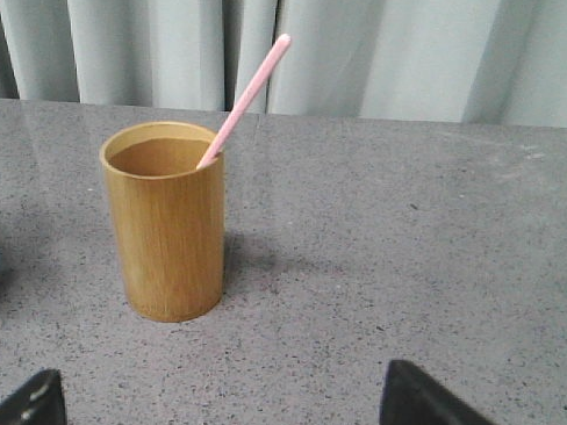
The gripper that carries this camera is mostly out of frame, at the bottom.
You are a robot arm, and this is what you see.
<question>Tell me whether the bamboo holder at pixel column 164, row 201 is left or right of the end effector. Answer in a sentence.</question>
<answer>For the bamboo holder at pixel column 164, row 201, it's left.</answer>
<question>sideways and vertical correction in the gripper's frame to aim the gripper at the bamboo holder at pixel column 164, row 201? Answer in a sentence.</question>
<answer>It's 4.1 cm to the left and 2.6 cm down in the gripper's frame.</answer>
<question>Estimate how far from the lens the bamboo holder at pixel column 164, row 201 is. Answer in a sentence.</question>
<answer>It's roughly 35.8 cm from the lens.</answer>
